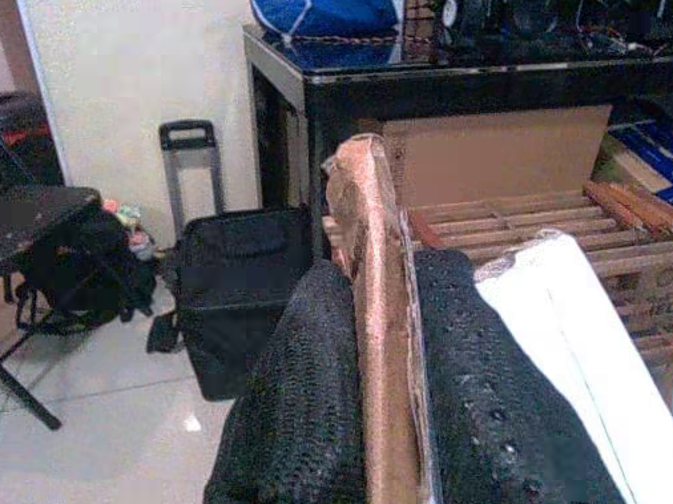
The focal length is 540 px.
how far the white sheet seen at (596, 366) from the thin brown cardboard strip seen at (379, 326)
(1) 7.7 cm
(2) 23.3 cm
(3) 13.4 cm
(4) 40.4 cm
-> (1) 7.7 cm
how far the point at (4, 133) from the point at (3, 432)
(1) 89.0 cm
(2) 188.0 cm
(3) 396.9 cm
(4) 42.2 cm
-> (1) 89.0 cm
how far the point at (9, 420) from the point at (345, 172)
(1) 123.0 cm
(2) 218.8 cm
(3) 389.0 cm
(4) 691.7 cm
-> (1) 123.0 cm
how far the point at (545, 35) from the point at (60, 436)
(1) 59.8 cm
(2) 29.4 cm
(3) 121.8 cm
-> (3) 121.8 cm
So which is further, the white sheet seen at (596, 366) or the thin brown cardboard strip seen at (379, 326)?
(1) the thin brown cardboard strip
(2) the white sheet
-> (2) the white sheet
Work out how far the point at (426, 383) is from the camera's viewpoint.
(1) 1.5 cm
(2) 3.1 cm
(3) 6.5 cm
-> (3) 6.5 cm
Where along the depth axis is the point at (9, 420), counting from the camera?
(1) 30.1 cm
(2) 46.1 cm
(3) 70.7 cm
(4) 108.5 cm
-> (4) 108.5 cm
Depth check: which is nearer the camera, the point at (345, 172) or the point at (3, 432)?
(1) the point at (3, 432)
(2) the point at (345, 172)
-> (2) the point at (345, 172)
